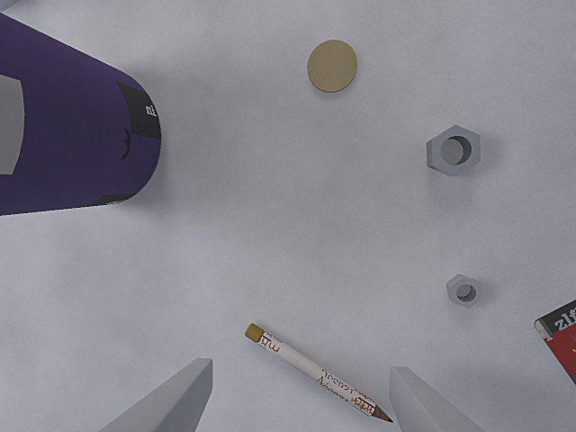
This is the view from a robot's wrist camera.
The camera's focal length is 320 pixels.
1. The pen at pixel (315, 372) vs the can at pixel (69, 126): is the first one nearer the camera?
No
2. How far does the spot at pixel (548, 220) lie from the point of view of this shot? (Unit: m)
0.143
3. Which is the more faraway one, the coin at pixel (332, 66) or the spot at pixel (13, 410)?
spot at pixel (13, 410)
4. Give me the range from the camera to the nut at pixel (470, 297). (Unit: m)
0.149
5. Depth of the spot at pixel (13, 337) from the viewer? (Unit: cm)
20.6
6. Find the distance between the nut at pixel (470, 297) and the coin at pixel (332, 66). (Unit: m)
0.126
